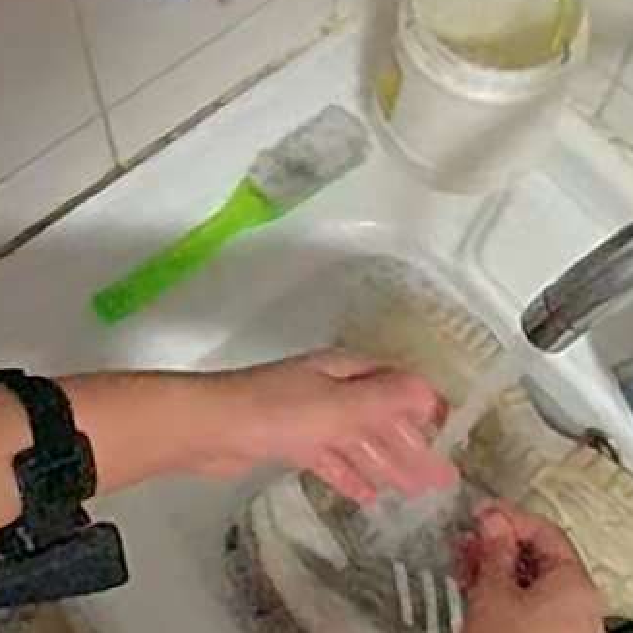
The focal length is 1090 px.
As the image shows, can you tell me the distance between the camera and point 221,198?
2.601ft

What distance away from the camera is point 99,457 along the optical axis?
50.5 cm

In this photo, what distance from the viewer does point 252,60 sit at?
2.536 ft

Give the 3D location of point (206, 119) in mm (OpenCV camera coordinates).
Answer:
(-79, -142, 774)

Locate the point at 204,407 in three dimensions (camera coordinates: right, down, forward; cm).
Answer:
(-5.3, 4.3, 51.9)

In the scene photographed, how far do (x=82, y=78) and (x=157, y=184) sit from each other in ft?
0.403

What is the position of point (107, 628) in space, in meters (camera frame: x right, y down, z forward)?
(-0.141, 0.209, 0.741)

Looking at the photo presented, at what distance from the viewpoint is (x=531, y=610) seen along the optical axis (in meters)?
0.531

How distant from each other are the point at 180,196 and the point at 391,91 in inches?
7.32

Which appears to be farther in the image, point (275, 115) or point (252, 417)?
point (275, 115)

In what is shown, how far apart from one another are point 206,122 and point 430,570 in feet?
1.116

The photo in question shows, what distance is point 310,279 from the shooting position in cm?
80.3

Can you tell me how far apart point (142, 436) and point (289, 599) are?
25.3 centimetres

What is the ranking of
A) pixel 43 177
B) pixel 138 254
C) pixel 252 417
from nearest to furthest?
pixel 252 417
pixel 43 177
pixel 138 254

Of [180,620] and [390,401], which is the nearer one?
[390,401]

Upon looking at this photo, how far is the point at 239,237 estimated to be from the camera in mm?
793

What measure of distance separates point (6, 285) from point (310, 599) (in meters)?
0.291

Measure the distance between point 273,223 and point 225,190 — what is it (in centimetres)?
4.3

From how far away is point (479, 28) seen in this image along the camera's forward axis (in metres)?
0.746

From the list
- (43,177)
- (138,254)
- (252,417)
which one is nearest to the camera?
(252,417)

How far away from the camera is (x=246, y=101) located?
2.575ft

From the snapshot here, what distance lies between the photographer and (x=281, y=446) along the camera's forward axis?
533mm

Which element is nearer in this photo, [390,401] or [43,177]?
[390,401]
